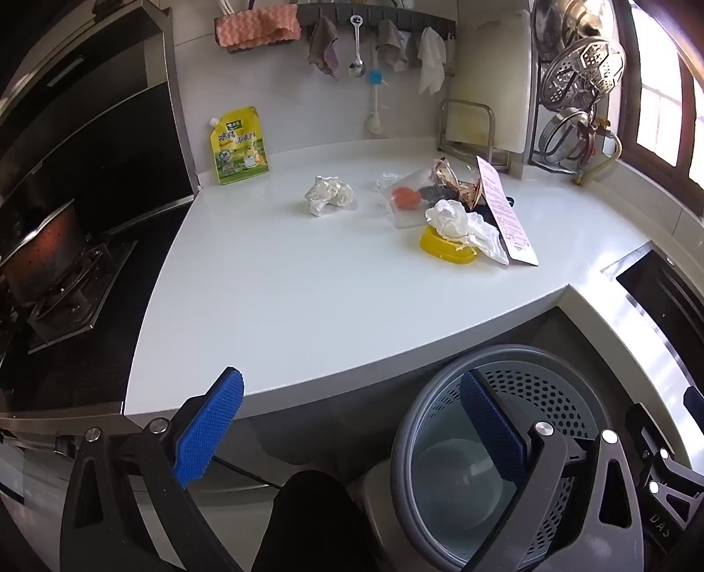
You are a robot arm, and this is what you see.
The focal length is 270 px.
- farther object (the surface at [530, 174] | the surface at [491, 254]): the surface at [530, 174]
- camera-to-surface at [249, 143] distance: 0.530 m
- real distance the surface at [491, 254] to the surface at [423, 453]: 0.346 m
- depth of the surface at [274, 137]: 0.557 m
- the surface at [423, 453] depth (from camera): 0.399 m
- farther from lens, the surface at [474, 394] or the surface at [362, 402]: the surface at [362, 402]
